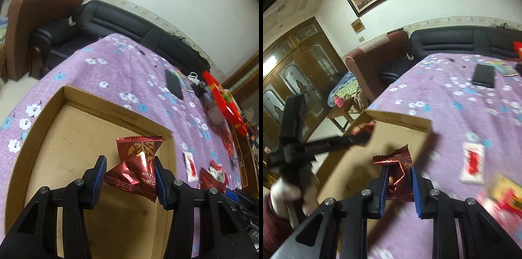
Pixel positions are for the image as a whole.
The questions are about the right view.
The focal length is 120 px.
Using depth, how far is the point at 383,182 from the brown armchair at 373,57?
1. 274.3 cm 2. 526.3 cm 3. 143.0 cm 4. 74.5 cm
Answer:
3. 143.0 cm
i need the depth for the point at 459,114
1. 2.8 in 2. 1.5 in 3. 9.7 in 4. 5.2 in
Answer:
3. 9.7 in
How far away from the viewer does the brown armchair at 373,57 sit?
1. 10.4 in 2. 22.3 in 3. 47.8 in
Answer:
3. 47.8 in
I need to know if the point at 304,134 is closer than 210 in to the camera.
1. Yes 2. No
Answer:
1. Yes
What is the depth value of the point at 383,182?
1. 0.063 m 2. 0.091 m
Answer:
2. 0.091 m
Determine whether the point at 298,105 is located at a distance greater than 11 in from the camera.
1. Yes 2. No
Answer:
2. No
